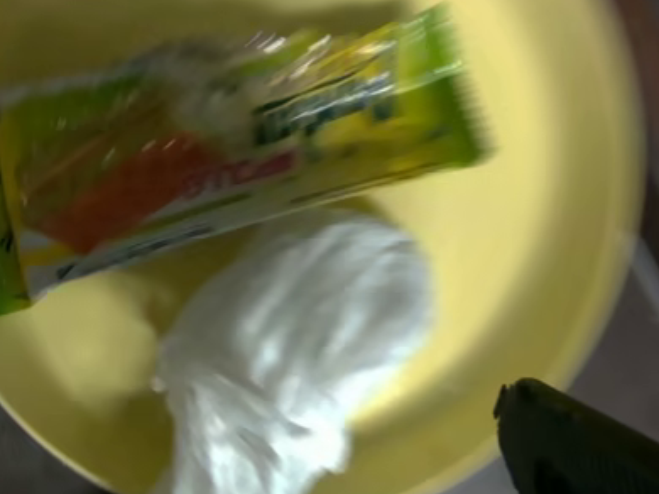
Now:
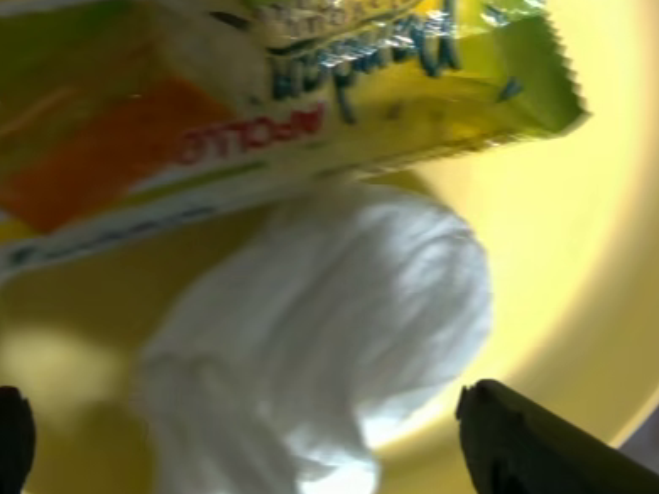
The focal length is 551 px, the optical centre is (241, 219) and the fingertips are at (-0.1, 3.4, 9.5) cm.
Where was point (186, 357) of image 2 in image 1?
[197, 348]
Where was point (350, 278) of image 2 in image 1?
[321, 282]
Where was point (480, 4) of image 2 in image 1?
[410, 68]
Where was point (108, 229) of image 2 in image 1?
[131, 248]
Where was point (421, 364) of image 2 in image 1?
[382, 349]
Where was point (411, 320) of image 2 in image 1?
[372, 314]
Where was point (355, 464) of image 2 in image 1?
[330, 429]
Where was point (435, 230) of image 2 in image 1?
[385, 243]
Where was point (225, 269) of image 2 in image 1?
[226, 275]
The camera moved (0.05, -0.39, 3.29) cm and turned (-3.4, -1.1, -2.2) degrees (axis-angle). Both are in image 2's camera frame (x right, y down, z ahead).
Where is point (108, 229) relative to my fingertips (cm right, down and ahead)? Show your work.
In image 1: (131, 248)
Lens distortion: small
Corrected for the turn = (131, 248) rotated by (3.4, 1.1, 2.2) degrees = (142, 211)
Disparity in x = 142 - 108 = 34 px
Pixels from centre = 142 - 241 = -99 px
Depth = (focal length * move right - pixels from centre * move ahead) / disparity = (551 * 0.05 - (-99) * 3.29) / 34 = (27.55 - (-325.71)) / 34 = 353.26 / 34 = 10.4 cm
Right of the camera = (x - centre x) * depth / focal length = (108 - 241) * 10.4 / 551 = -2.5 cm
Down from the camera = (y - centre y) * depth / focal length = (229 - 219) * 10.4 / 551 = 0.2 cm
From the fingertips = (right, down, depth) - fingertips = (-2.5, 0.2, 10.4) - (-0.1, 3.4, 9.5) = (-2.4, -3.2, 0.9) cm
Would the fingertips close on that exact spot? no
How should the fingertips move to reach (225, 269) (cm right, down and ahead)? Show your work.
In image 1: (226, 275)
Lens distortion: small
Corrected for the turn = (226, 275) rotated by (3.4, 1.1, 2.2) degrees = (235, 242)
Disparity in y = 242 - 269 = -27 px
Pixels from centre = 242 - 219 = 23 px
Depth = (focal length * move down - pixels from centre * move ahead) / disparity = (551 * (-0.39) - 23 * 3.29) / (-27) = (-214.89 - 75.67) / (-27) = -290.56 / (-27) = 10.8 cm
Right of the camera = (x - centre x) * depth / focal length = (225 - 241) * 10.8 / 551 = -0.3 cm
Down from the camera = (y - centre y) * depth / focal length = (269 - 219) * 10.8 / 551 = 1.0 cm
From the fingertips = (right, down, depth) - fingertips = (-0.3, 1.0, 10.8) - (-0.1, 3.4, 9.5) = (-0.2, -2.4, 1.3) cm
Would the fingertips close on that exact spot? no
